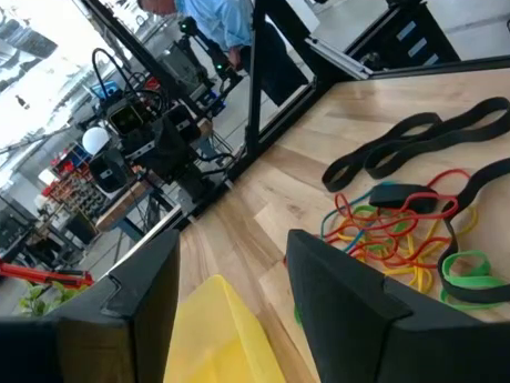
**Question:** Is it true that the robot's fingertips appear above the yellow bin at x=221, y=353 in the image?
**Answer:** yes

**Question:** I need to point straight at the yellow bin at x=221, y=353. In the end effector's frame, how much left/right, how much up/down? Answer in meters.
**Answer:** right: 0.003 m, then down: 0.241 m

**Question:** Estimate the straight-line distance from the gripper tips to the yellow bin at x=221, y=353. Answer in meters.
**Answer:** 0.313 m

